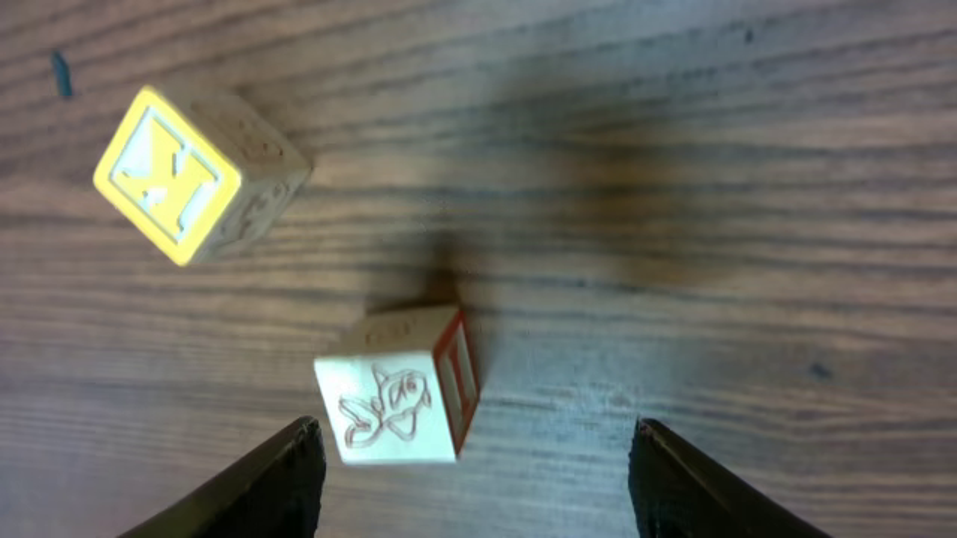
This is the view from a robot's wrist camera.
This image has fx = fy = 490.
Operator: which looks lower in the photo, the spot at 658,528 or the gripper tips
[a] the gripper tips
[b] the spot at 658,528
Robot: b
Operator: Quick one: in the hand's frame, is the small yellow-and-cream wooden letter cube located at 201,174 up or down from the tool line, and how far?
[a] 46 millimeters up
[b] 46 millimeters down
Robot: a
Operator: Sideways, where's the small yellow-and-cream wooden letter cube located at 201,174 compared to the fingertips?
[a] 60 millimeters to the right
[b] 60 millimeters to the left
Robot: b
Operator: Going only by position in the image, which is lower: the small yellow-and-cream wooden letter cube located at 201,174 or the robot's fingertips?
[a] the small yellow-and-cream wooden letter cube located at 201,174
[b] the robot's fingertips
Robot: b
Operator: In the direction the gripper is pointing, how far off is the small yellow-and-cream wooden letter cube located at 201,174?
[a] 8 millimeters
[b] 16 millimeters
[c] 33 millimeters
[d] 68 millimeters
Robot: c
